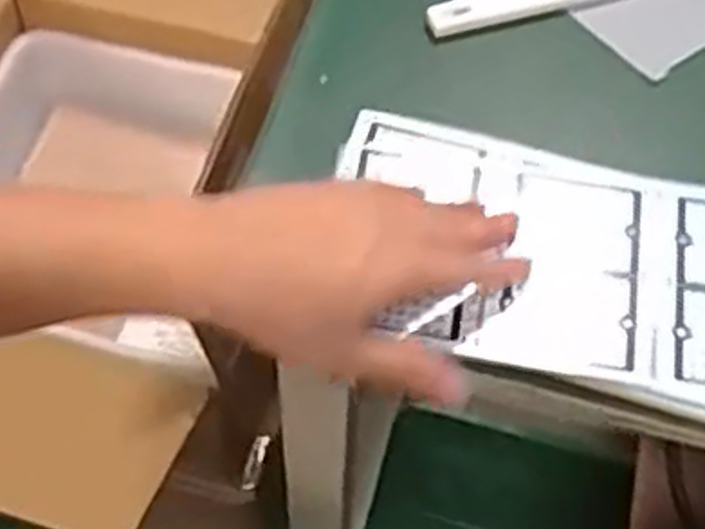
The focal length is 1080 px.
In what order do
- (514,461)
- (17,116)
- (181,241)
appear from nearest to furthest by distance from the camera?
(181,241) → (17,116) → (514,461)

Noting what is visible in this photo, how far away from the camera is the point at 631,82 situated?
24.85 inches

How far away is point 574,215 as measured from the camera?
0.565 m

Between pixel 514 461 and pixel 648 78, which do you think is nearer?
pixel 648 78

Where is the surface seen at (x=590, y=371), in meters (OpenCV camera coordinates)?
(0.111, 0.050, 0.514)

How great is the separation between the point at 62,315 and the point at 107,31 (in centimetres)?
56.9

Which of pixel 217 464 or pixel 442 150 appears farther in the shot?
pixel 217 464

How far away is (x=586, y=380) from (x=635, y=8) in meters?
0.257

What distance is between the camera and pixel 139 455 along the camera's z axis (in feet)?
2.185

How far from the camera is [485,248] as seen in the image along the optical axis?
52.7 centimetres

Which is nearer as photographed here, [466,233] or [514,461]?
[466,233]

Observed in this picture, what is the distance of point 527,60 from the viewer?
637 mm

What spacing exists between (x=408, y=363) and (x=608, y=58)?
0.255 m

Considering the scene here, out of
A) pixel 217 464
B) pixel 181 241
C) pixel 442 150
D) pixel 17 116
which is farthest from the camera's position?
pixel 17 116

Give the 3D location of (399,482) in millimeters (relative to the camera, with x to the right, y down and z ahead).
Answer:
(54, 257, 1274)

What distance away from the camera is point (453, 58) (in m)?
0.635

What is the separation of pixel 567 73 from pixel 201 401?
31.3 cm

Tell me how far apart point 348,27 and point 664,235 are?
0.715 feet

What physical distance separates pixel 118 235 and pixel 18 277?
0.141ft

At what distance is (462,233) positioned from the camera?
1.679ft

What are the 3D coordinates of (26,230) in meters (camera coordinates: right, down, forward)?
(-0.126, -0.013, 0.407)

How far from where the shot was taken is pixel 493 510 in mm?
1258

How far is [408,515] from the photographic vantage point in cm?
126.5
